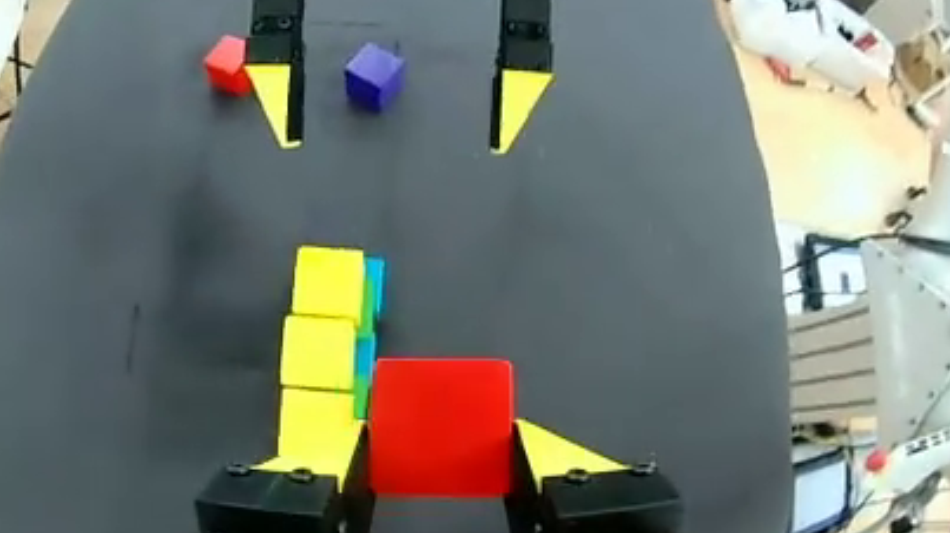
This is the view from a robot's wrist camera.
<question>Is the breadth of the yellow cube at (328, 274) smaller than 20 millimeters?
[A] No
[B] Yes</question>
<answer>A</answer>
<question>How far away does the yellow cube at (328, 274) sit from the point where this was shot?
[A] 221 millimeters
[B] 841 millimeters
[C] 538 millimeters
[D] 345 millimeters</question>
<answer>A</answer>
